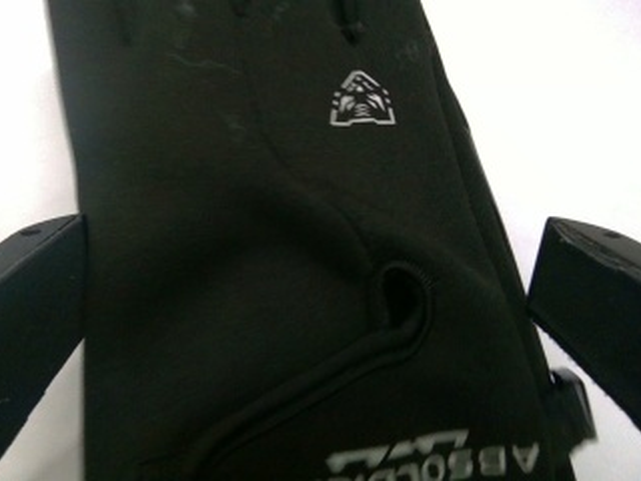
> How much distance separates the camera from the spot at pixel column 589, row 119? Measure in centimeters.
14.7 centimeters
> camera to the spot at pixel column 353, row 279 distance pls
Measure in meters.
0.094 meters
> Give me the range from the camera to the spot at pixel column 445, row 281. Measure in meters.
0.096 meters
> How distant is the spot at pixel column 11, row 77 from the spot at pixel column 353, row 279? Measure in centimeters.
11.8 centimeters
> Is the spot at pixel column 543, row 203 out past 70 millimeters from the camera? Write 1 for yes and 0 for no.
1
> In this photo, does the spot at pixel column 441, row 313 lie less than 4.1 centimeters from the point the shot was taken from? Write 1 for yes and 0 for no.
0
